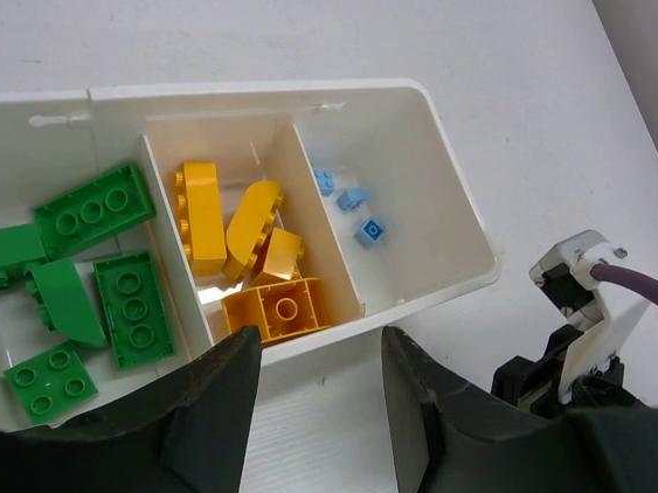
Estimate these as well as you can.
Quick one: tapping the green block located at 104,207 to move it nearer the tiny light-blue brick located at 351,199. left or right side, as seen in the image? Left.
If I tell someone to run a cable straight from the camera to one object, which needs less cable, the small blue lego located at 369,233 or the smaller square green lego located at 53,382? The smaller square green lego.
To bring the small blue lego located at 369,233 into the middle of the view after focusing on the smaller square green lego located at 53,382, should I tell the operator to pan right or left? Right.
A time-of-flight sensor at the camera times light round trips. Which gives the longer round trip: the smaller square green lego located at 53,382 or the small blue lego located at 369,233? The small blue lego.
Plotting raw top-origin pixel (x, y) centers on a standard y-up chart, which point sits nearer the chart's top, the smaller square green lego located at 53,382 or the green block located at 104,207? The smaller square green lego.
Does moving the tiny light-blue brick located at 351,199 a short way to the left in the image take it farther from the smaller square green lego located at 53,382? No.
